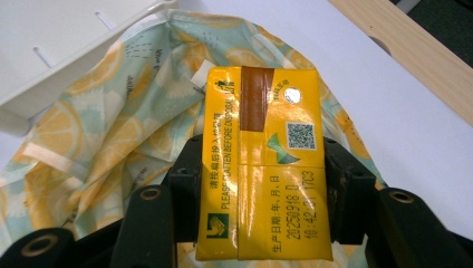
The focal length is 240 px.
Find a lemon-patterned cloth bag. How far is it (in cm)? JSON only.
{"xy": [100, 149], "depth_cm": 15.4}
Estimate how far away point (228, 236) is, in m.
0.074
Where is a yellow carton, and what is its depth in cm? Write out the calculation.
Pixel: (264, 217)
Edge pixels: (203, 163), (323, 162)
Apparent span = √((323 - 203)² + (163 - 162)²) = 120 px
Physical span ≈ 4.0 cm
Distance = focal length · physical span / apparent span = 240 · 4.0 / 120 = 8.0 cm
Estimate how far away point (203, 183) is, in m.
0.079
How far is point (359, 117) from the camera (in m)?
0.241
